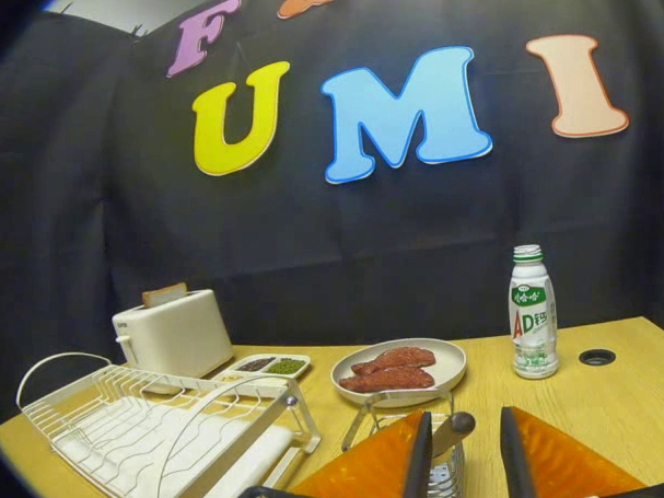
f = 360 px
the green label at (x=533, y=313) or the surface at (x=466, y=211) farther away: The surface at (x=466, y=211)
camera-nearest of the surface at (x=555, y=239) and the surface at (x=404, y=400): The surface at (x=404, y=400)
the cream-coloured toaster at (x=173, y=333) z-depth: 57.6 cm
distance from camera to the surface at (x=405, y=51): 64.8 cm
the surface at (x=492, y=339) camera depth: 54.9 cm
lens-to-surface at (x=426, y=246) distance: 65.3 cm
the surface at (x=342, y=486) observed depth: 8.4 cm
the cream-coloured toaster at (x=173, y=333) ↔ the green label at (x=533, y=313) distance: 57.0 cm
